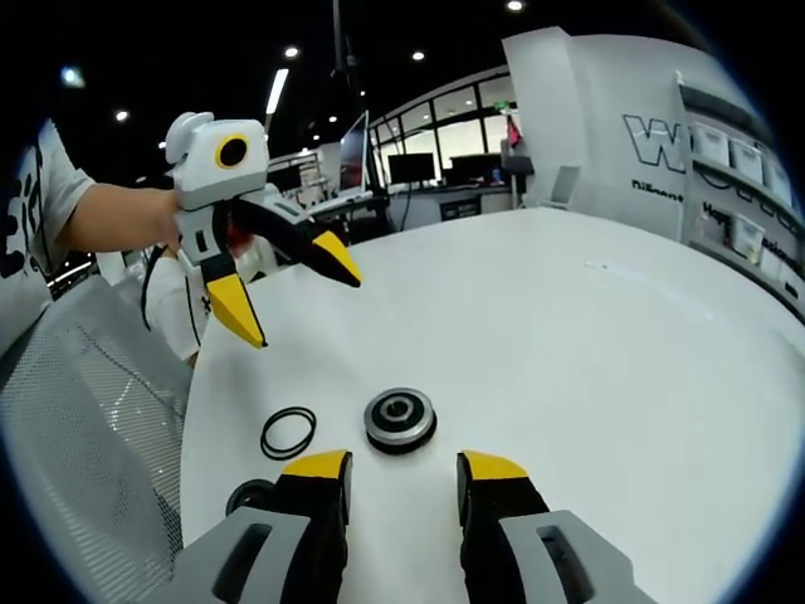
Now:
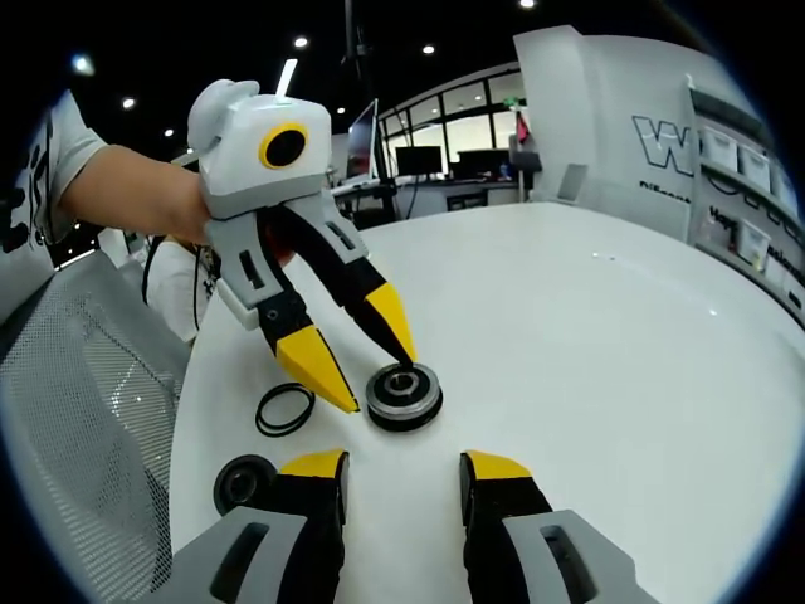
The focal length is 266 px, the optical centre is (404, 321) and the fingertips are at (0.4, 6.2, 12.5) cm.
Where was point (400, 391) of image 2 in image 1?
[396, 418]
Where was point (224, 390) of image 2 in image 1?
[228, 413]
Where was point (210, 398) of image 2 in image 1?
[215, 418]
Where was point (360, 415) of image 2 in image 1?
[360, 439]
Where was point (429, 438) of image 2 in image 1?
[425, 459]
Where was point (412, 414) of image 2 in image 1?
[408, 439]
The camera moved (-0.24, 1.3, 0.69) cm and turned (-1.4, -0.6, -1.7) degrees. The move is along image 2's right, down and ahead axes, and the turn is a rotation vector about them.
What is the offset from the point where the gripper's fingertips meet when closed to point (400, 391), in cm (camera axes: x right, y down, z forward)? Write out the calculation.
Same point in image 1: (396, 418)
Lens distortion: too large to triangulate
Depth by eye ~ 13.9 cm
Right of the camera = (x - centre x) * depth / focal length = (400 - 404) * 13.9 / 266 = -0.2 cm
Down from the camera = (y - centre y) * depth / focal length = (391 - 321) * 13.9 / 266 = 3.7 cm
From the fingertips = (right, down, depth) - fingertips = (-0.2, 3.7, 13.9) - (0.4, 6.2, 12.5) = (-0.6, -2.5, 1.4) cm
Between the fingers? no
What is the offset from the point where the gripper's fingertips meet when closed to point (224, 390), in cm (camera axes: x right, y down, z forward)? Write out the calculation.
Same point in image 1: (228, 413)
Lens distortion: too large to triangulate
Depth by eye ~ 17.9 cm
Right of the camera ~ -14.9 cm
Down from the camera ~ 5.7 cm
From the fingertips = (right, down, depth) - fingertips = (-14.9, 5.7, 17.9) - (0.4, 6.2, 12.5) = (-15.3, -0.5, 5.4) cm
Between the fingers? no
